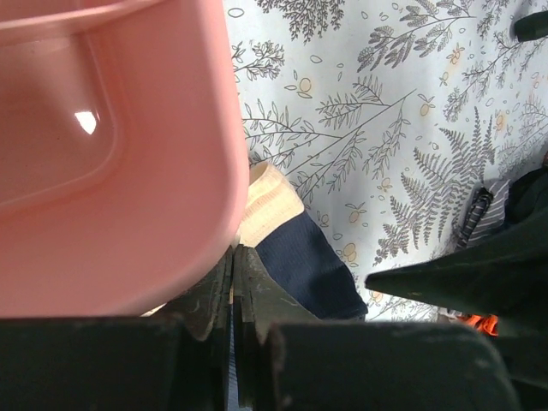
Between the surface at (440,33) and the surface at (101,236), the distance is 24 cm.
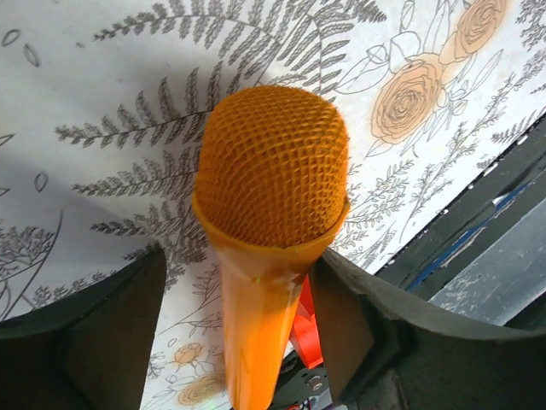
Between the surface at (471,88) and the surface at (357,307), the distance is 15 cm.
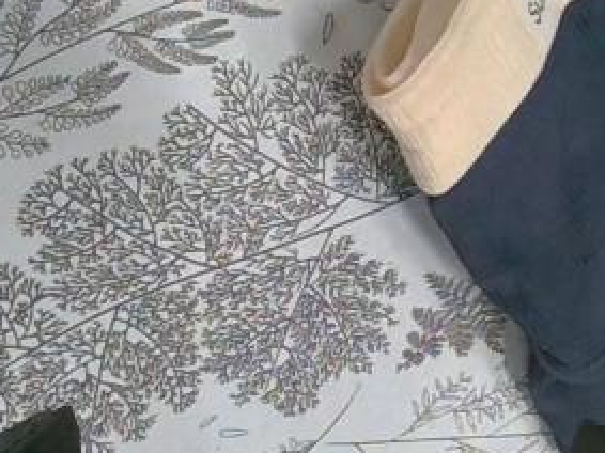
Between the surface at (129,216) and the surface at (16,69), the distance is 4 cm.
